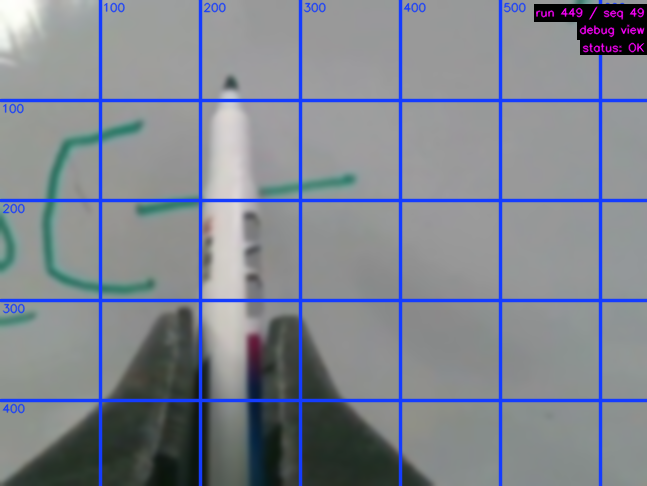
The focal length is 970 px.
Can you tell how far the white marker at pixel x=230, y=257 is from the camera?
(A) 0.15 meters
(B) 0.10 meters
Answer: A
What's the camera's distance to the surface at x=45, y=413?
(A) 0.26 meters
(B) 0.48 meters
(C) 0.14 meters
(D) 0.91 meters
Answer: A
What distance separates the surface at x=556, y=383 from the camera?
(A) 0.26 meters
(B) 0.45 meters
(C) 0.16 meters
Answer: A
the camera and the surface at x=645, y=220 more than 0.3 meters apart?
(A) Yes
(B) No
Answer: B
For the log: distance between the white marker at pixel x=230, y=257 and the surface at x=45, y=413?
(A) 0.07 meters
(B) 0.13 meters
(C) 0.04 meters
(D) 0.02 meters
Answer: B
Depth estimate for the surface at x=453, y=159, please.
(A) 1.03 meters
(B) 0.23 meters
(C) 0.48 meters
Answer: B
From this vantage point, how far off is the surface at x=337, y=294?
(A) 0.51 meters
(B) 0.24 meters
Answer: B
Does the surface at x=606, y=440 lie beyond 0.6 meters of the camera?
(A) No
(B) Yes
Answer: A
